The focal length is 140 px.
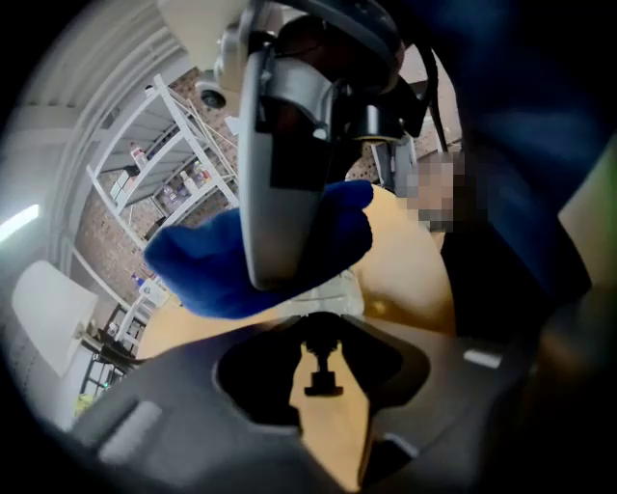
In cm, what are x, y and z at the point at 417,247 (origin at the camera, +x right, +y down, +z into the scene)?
(12.3, 0.4, 15.2)

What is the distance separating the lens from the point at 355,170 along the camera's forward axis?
1719mm

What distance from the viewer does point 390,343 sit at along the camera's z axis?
40mm

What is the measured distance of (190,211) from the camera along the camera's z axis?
4.287 feet

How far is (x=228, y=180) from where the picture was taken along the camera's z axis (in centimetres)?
125.6

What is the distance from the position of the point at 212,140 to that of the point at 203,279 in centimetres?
170.2

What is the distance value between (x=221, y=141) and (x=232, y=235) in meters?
1.70

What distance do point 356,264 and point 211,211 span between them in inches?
69.97

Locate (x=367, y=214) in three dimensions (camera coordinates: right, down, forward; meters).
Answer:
(0.093, -0.052, 0.246)

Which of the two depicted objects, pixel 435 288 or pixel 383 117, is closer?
pixel 383 117

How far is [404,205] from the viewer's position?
8.70 inches

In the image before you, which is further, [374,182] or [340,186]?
[374,182]

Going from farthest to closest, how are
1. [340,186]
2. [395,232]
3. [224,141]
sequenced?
1. [224,141]
2. [395,232]
3. [340,186]

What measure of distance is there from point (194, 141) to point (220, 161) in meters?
0.58

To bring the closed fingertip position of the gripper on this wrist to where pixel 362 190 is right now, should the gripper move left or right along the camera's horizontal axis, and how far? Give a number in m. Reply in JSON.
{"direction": "right", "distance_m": 0.027}

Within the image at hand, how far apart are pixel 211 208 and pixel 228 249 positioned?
69.69 inches

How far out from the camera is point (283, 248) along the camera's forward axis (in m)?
0.07

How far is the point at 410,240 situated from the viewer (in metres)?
0.16

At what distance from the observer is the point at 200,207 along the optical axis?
134.8 cm

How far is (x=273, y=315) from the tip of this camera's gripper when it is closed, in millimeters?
94

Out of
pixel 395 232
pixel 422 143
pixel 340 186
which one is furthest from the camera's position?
pixel 422 143

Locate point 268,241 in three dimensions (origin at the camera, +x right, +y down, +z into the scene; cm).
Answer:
(-2.2, -0.1, 6.6)

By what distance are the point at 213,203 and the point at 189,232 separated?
5.705 ft

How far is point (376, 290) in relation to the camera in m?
0.14

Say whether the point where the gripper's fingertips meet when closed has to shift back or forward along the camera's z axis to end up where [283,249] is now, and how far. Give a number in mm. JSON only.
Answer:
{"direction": "back", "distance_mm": 38}

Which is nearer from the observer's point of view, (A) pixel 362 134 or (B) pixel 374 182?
(A) pixel 362 134

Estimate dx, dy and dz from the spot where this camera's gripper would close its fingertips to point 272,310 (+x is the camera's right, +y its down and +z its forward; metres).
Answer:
(-0.065, 0.035, 0.069)
